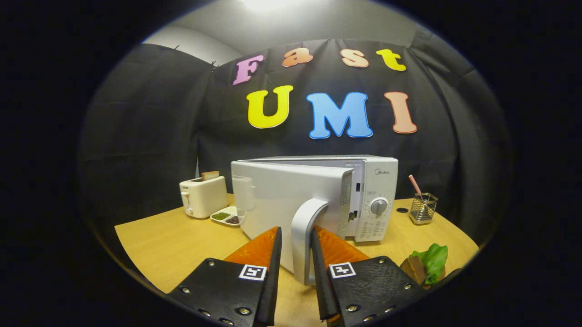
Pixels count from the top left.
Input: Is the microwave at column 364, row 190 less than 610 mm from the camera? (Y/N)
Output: Y
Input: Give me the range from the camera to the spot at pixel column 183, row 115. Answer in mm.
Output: 800 mm
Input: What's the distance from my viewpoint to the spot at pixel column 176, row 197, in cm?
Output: 79.5 cm
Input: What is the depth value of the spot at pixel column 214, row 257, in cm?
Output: 27.4 cm
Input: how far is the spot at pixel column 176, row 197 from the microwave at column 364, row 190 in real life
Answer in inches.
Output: 44.5 in
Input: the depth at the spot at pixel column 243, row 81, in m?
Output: 0.861 m
